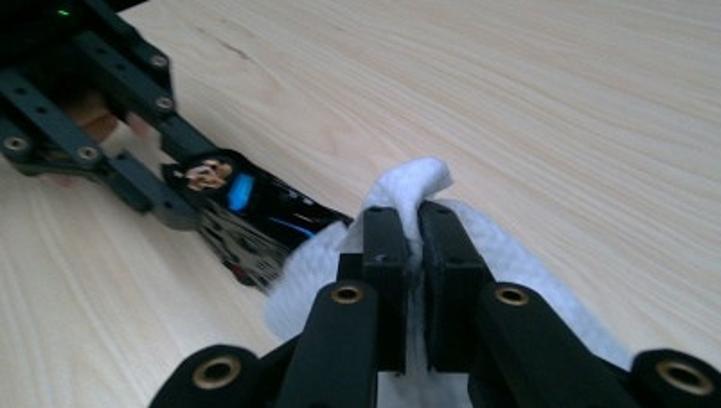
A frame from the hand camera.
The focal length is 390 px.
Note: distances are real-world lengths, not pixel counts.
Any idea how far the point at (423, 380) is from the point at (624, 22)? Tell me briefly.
Best guess: 13.8 inches.
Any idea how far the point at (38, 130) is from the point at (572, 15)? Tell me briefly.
Best guess: 14.7 inches.
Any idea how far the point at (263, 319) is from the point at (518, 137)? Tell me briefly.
Best guess: 7.0 inches.
